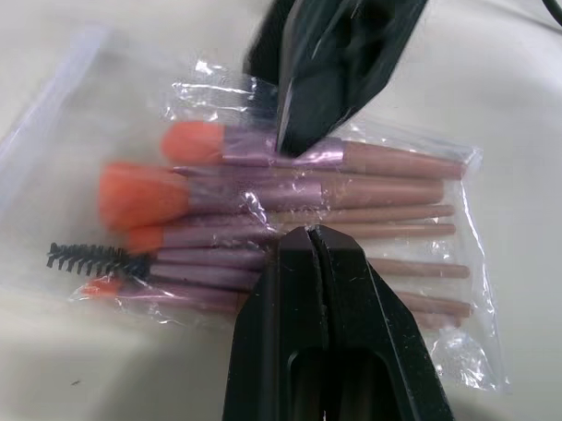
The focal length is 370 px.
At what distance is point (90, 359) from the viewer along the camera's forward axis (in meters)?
0.09

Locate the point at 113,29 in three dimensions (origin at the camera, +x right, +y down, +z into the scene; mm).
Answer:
(-72, -78, 154)

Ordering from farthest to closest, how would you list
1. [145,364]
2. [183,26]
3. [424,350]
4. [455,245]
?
[183,26] > [455,245] > [145,364] > [424,350]

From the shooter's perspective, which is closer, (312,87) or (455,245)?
(312,87)

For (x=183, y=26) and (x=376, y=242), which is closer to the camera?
(x=376, y=242)

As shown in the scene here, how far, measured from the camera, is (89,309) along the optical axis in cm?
9.1

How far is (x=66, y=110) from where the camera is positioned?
0.407 ft

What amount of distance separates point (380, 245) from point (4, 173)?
11.6cm

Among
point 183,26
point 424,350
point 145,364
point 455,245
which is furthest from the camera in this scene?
point 183,26

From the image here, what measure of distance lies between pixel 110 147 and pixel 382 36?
0.09 m

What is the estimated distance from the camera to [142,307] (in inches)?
3.50

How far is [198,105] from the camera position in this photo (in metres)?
0.13

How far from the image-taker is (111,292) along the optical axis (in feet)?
0.29

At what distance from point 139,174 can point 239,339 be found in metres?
0.06

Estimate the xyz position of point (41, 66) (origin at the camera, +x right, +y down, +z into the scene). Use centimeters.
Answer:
(-9.0, -5.5, 13.4)

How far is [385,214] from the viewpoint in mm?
114

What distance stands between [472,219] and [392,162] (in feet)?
0.12

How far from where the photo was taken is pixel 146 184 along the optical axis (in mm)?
97

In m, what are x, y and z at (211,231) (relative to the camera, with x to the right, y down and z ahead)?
(-0.018, 0.005, 0.096)

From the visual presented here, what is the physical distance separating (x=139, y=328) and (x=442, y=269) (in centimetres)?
8.9

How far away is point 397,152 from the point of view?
12.0 centimetres

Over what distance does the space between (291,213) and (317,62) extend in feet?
0.14
